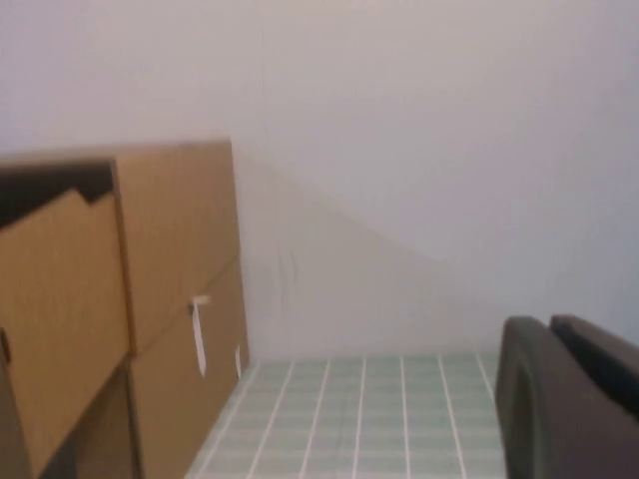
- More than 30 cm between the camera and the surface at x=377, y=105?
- Yep.
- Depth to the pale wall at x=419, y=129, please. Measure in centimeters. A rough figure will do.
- Roughly 72 cm.
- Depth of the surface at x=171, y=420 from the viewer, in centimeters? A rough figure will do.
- Roughly 52 cm.
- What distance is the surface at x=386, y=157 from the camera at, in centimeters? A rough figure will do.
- Roughly 73 cm.
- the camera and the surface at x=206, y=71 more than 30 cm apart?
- Yep.
